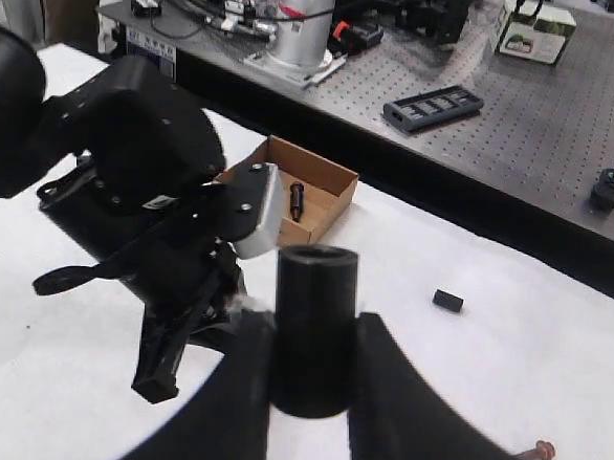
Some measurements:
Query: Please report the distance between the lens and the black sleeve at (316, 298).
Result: 4.3 in
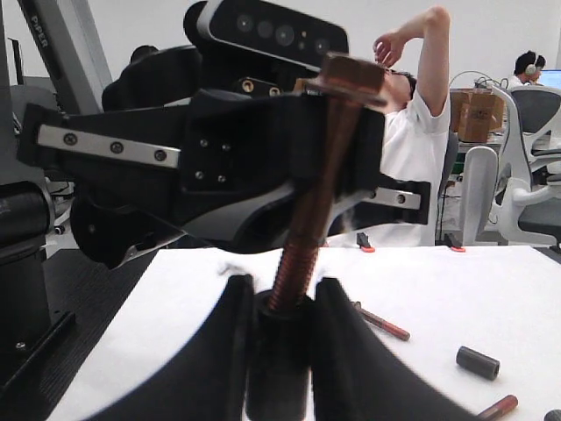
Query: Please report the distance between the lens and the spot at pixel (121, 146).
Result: 5.8 in
